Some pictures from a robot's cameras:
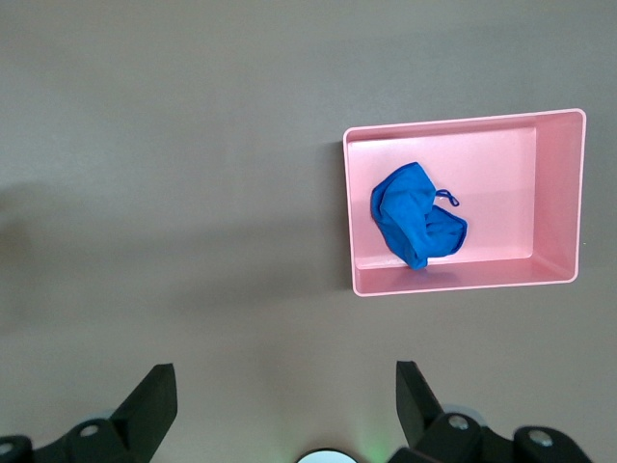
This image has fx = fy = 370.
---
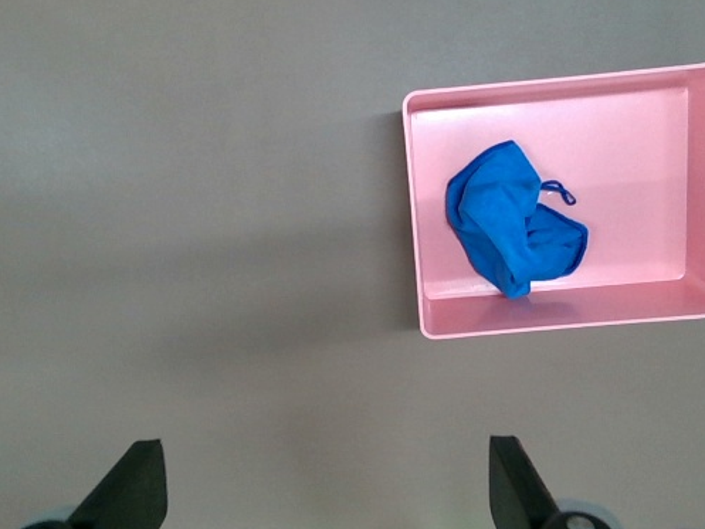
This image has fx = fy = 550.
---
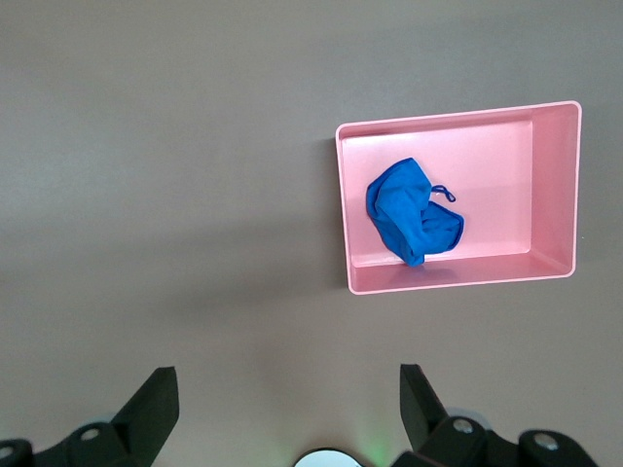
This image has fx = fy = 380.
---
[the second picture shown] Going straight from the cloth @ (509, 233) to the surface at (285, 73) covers 29.5 cm.
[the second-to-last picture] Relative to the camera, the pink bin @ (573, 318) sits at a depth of 55.1 cm.
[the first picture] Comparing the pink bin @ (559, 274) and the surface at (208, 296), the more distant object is the surface at (208, 296).
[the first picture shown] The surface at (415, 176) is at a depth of 58.4 cm.
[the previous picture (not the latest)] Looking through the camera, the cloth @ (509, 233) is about 54.9 cm away.
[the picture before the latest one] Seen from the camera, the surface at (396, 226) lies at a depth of 62.5 cm.
